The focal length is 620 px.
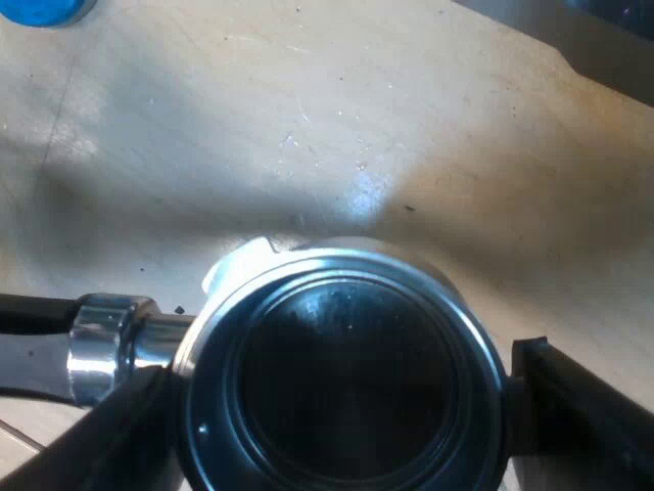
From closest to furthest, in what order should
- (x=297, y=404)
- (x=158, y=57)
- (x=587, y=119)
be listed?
(x=297, y=404), (x=587, y=119), (x=158, y=57)

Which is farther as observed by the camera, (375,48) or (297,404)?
(375,48)

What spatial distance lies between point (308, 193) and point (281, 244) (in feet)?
0.08

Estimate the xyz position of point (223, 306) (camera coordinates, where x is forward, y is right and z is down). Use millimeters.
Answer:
(109, -20, 9)

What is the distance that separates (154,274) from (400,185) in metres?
0.11

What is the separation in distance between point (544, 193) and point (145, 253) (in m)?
0.16

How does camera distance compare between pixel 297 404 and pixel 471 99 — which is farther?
pixel 471 99

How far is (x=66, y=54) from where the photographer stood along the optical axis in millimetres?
254

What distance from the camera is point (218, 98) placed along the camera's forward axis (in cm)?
24.4

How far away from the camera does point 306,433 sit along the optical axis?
5.01 inches

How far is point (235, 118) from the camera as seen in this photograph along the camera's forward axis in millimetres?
244

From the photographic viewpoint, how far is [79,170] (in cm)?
26.1

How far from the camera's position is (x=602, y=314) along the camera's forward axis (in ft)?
0.75

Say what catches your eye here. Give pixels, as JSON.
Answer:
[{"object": "blue tamper", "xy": [41, 8]}]

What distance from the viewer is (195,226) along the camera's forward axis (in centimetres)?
25.5

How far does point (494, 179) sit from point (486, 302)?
0.05 m

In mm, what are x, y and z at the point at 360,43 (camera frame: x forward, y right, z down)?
(229, 9, -78)

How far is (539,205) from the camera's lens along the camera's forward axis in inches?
8.88
